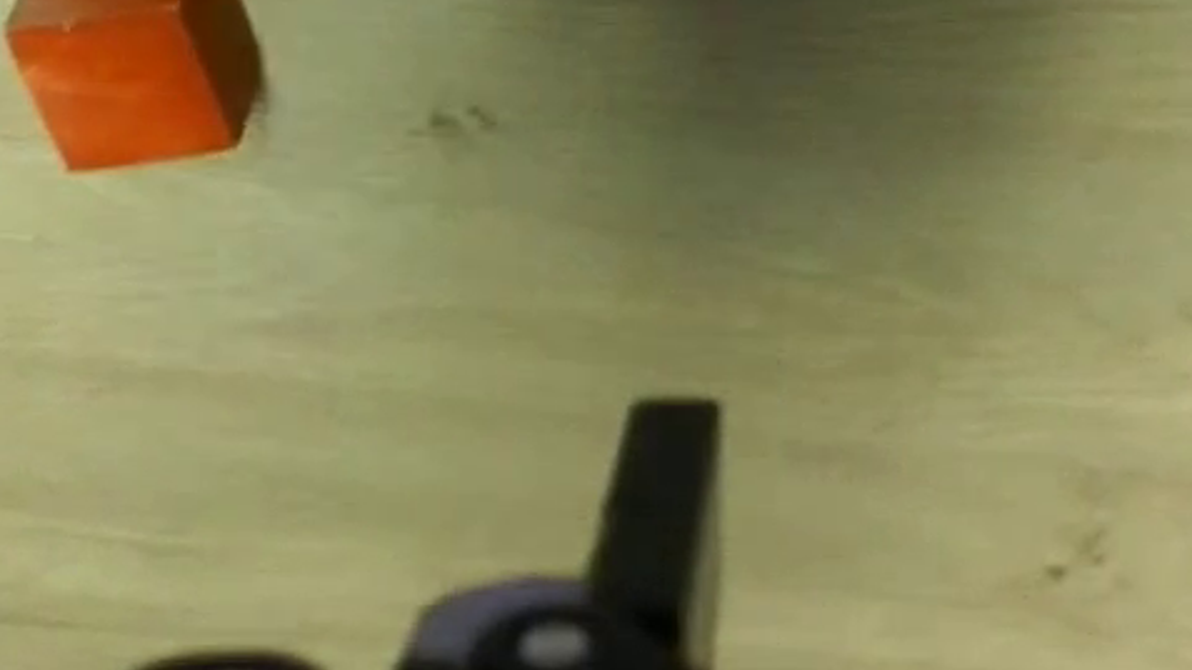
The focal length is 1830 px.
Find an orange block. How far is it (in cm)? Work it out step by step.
Pixel: (138, 51)
Edges: (13, 69), (250, 30)
Apparent size = √((250 - 13)² + (69 - 30)²) = 240 px
Physical size ≈ 5.2 cm
Distance from the camera = focal length · physical size / apparent size = 1830 · 5.2 / 240 = 39.6 cm
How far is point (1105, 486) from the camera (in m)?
0.56
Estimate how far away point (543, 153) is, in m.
0.47
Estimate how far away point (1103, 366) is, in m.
0.53
